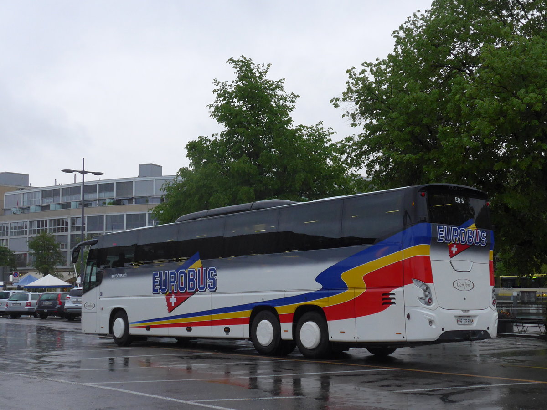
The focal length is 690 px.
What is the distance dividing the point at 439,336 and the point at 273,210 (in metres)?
5.42

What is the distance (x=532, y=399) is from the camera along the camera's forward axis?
8945 mm

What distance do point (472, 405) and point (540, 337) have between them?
15.3 metres

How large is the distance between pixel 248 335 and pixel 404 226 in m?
5.48

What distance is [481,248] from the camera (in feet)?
47.3

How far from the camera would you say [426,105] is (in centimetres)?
2272

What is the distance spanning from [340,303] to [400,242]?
2.07 m

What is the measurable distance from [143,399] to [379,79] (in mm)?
18669

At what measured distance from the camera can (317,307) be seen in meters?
15.2

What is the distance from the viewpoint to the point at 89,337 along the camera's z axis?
24500 millimetres

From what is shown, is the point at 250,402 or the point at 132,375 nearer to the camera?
the point at 250,402

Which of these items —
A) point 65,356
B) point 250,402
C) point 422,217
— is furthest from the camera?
point 65,356

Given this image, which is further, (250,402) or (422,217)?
(422,217)

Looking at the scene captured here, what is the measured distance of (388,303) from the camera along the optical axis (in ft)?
44.4

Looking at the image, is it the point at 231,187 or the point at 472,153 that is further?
the point at 231,187

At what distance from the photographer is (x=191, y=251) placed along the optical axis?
18953 mm

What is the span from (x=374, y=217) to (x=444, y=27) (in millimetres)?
12609

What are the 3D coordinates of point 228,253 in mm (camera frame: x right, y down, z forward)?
(-1156, 1239, 17703)

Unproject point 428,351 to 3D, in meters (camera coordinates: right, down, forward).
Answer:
(3.95, 3.74, 17.55)

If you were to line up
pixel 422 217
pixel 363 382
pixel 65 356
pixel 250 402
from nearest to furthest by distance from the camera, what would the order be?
pixel 250 402, pixel 363 382, pixel 422 217, pixel 65 356

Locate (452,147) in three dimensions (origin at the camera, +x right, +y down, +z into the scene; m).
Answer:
(5.45, -1.74, 20.89)

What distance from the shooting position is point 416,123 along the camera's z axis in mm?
23156

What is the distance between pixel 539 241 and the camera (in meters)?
22.3
